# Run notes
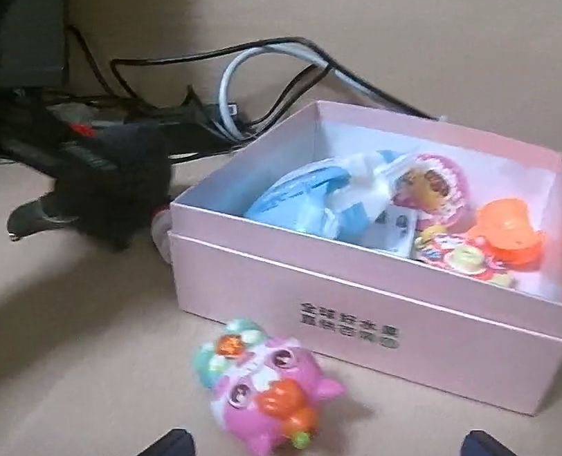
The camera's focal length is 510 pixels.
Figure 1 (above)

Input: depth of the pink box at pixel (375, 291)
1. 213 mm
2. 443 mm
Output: 1.
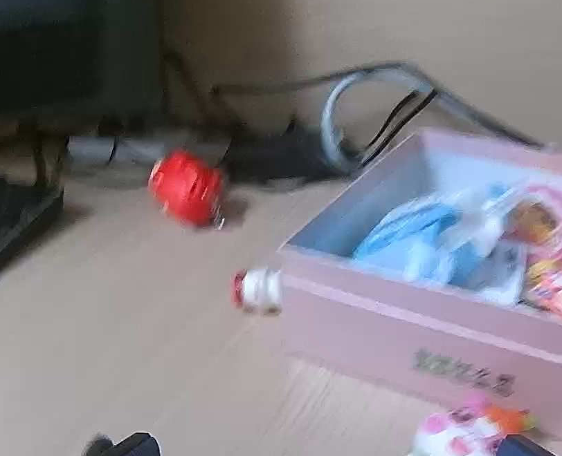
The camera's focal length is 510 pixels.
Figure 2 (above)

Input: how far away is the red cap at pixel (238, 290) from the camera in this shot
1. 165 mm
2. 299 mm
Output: 2.
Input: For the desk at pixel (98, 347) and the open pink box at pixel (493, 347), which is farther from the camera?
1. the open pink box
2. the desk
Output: 2.
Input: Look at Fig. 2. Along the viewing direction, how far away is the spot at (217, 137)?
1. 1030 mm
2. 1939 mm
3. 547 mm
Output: 3.
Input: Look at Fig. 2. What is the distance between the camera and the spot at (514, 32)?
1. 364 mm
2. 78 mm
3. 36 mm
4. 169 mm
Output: 1.
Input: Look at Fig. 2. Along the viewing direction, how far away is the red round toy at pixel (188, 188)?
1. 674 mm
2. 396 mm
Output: 2.
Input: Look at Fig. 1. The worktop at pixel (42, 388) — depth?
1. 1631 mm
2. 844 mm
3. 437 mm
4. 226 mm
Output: 4.
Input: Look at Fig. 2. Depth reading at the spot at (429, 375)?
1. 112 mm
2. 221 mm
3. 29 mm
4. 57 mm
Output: 2.
